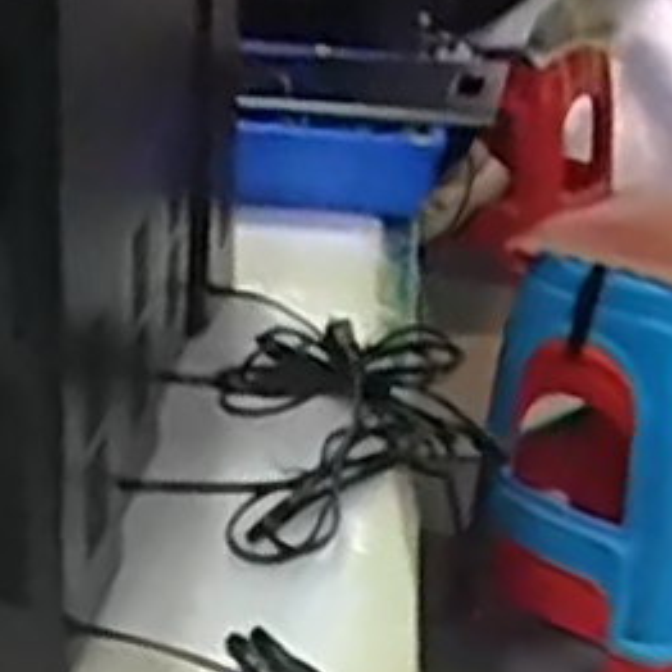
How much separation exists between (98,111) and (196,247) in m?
0.160

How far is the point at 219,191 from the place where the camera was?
1.210 m

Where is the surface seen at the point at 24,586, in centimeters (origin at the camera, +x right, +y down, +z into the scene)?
(-15.0, 12.0, 75.4)

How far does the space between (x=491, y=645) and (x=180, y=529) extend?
1.138 metres

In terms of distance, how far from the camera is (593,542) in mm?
1989

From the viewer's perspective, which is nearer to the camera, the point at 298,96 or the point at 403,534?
the point at 403,534

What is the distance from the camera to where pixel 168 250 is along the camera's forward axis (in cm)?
107.1

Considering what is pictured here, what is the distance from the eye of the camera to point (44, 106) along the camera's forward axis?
653 millimetres

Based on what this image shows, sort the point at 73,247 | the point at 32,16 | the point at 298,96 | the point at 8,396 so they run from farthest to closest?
1. the point at 298,96
2. the point at 73,247
3. the point at 8,396
4. the point at 32,16

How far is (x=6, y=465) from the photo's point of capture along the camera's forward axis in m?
0.733

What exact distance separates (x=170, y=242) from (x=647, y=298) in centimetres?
98.5

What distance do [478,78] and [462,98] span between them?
30mm

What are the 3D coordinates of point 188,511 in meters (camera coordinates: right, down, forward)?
(-0.085, 0.101, 0.907)

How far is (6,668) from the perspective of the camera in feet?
2.516

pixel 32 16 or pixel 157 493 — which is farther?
pixel 157 493

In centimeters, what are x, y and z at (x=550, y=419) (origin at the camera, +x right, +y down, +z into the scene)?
(27.5, 10.8, 205.7)

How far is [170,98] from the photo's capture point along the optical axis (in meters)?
1.057

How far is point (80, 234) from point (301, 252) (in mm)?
329

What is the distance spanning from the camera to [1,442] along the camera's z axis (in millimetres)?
729

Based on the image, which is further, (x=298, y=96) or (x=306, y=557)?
(x=298, y=96)

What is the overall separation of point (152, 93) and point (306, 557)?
33.4 centimetres

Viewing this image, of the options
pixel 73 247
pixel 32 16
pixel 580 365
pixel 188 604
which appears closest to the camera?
pixel 32 16

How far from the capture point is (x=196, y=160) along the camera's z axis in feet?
3.609
